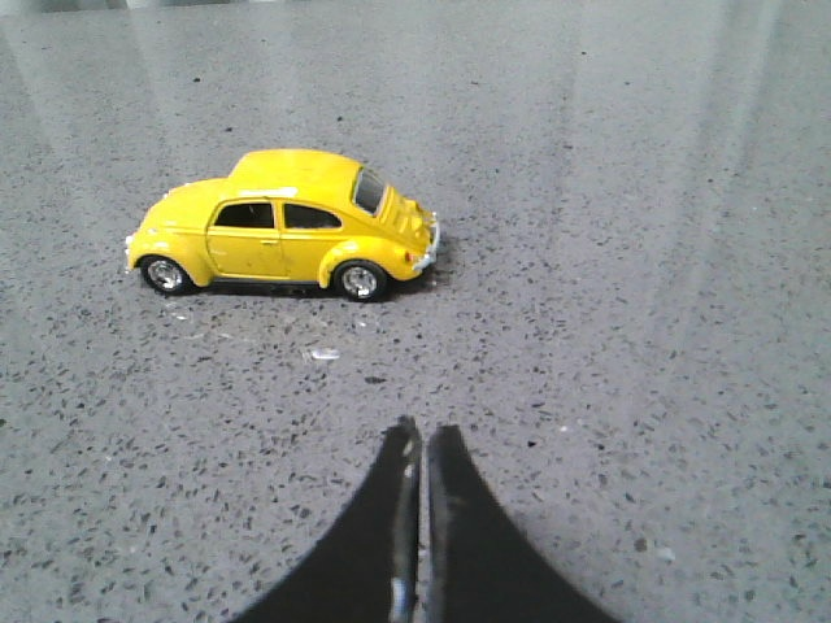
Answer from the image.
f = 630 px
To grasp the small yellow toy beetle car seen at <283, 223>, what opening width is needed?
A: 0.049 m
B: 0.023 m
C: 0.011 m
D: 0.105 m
A
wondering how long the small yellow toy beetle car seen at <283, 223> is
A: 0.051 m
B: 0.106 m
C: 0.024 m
B
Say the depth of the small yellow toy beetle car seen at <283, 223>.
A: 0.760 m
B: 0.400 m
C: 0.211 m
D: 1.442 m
C
